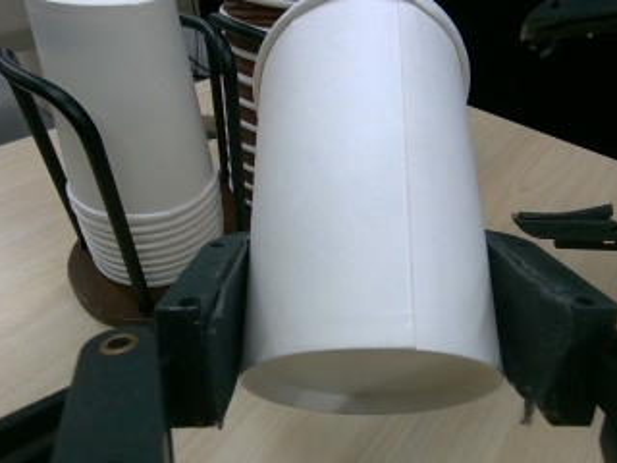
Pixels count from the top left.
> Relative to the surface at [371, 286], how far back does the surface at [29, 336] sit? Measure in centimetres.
15 centimeters
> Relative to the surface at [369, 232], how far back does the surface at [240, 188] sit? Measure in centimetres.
15 centimeters
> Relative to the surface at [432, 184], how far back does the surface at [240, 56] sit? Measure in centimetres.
15 centimeters
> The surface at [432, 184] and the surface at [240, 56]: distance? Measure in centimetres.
18 centimeters
